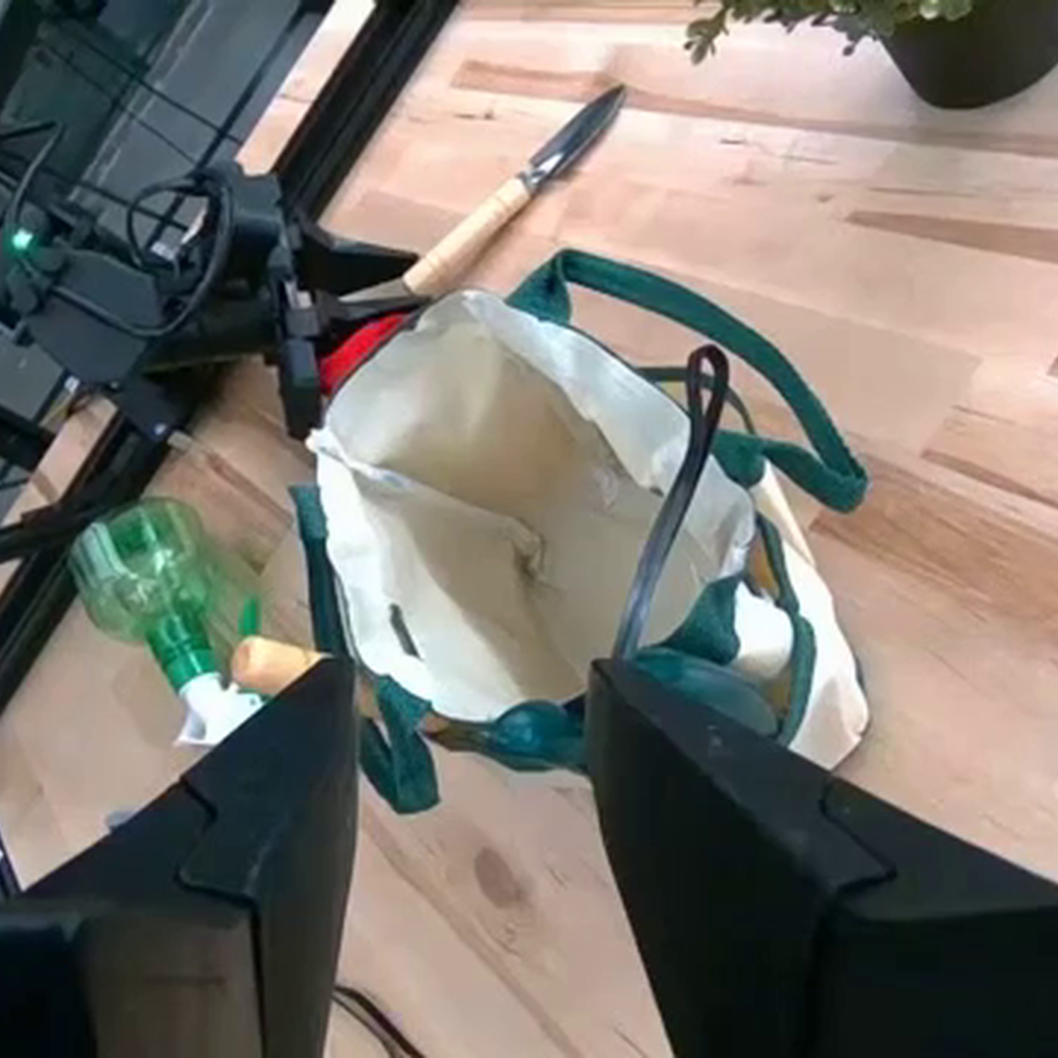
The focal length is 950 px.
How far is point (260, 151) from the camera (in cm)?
84.7
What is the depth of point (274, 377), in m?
0.698
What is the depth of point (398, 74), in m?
0.743
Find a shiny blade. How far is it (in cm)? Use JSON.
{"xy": [565, 148], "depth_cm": 57.9}
